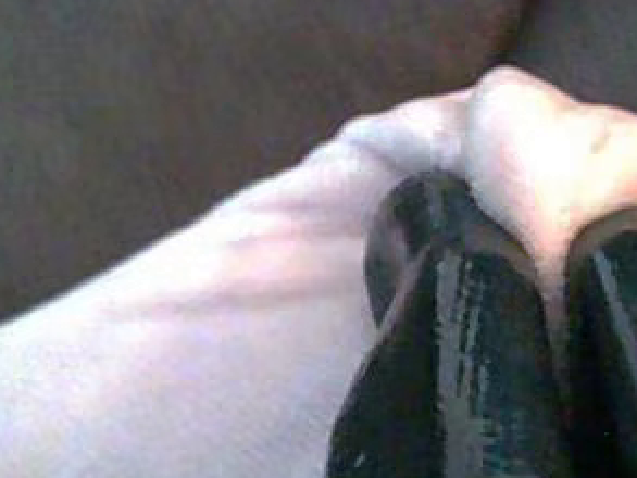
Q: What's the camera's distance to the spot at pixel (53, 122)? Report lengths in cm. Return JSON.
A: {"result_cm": 19.9}
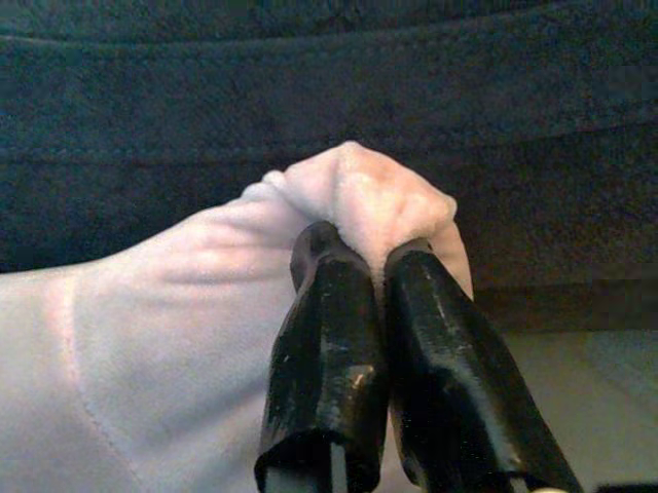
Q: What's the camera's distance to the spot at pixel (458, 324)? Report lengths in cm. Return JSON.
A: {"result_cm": 6.1}
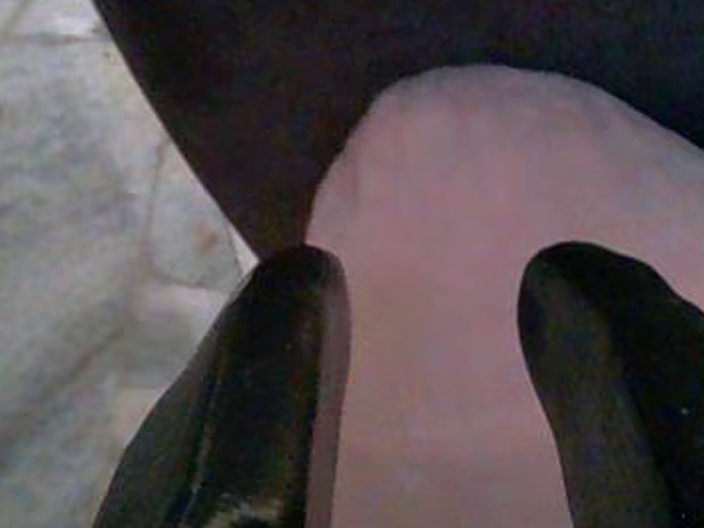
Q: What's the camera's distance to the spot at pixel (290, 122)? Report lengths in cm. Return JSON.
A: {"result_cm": 30.3}
